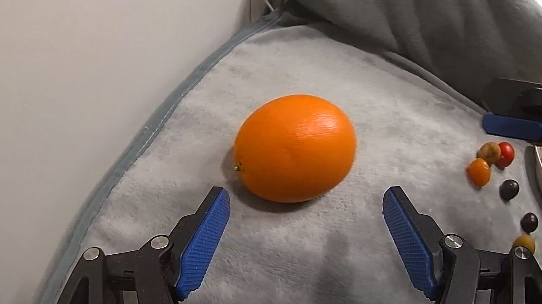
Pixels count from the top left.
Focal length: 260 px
The small dark purple fruit @ (510, 187): which way does the large orange @ (294, 151) have to move to get there, right or left?
right
To be at the large orange @ (294, 151), must the small dark purple fruit @ (510, 187) go farther from the camera or closer to it?
closer
From what you can see, is the large orange @ (294, 151) too wide to fit between fingers opened to 9cm?
No
